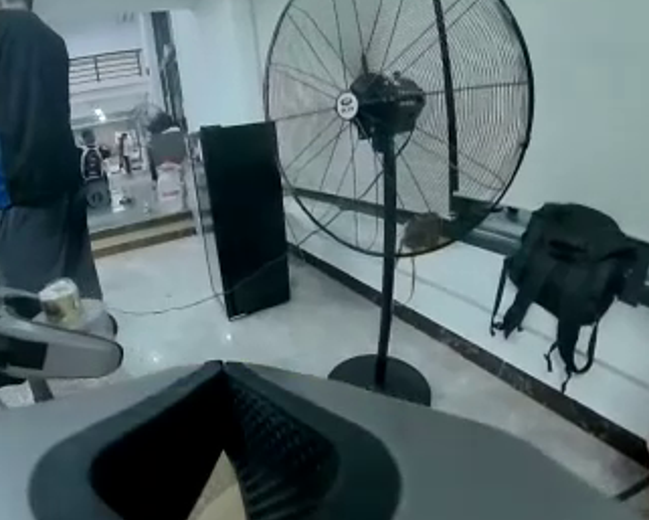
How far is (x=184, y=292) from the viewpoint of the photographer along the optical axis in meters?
2.04

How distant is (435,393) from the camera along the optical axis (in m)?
1.31

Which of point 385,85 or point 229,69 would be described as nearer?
point 385,85

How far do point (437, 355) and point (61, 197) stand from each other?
5.795 feet

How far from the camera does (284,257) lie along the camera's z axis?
180.9 centimetres

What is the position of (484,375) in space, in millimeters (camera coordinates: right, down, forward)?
(733, 519, 1382)

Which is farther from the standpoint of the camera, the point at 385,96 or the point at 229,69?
the point at 229,69

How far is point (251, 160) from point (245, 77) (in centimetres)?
155.8

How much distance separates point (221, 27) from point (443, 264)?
2910 millimetres

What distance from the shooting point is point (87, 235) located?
104.3cm

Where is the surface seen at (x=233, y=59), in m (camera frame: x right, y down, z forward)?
(-0.770, -1.906, 2.436)

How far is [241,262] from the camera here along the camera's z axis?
1661mm

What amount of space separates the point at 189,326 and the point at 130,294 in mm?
712

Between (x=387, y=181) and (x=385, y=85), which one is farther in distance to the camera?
(x=387, y=181)

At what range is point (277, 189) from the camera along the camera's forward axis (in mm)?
1627

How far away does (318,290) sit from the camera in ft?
6.88

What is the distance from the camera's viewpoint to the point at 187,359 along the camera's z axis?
4.720 feet
